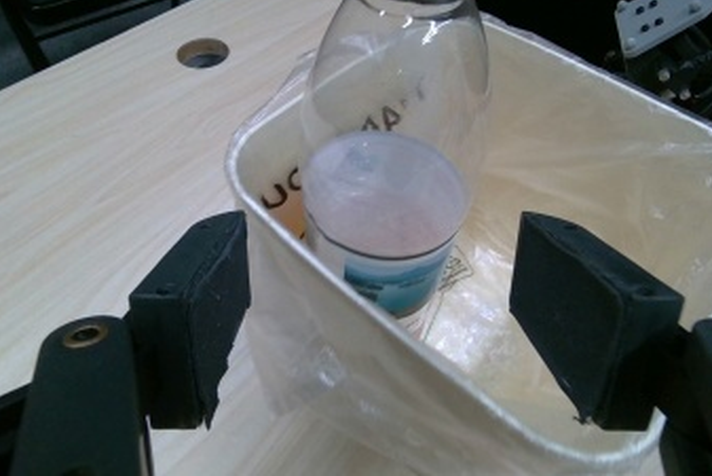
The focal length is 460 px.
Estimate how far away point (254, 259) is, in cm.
16.2
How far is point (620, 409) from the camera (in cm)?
7.3
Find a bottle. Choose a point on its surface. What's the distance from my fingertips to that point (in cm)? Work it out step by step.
Where the fingertips would meet: at (383, 252), depth ≈ 11.4 cm
Bottle: at (396, 96), depth ≈ 12.1 cm
Ahead = object depth − fingertip depth = 12.1 − 11.4 = 0.7 cm
Right of the fingertips ≈ 0.4 cm
Down from the fingertips ≈ -4.1 cm
Straight-line distance = √(ahead² + right² + down²) = √(0.7² + 0.4² + (-4.1)²) = 4.2 cm
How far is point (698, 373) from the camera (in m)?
0.062
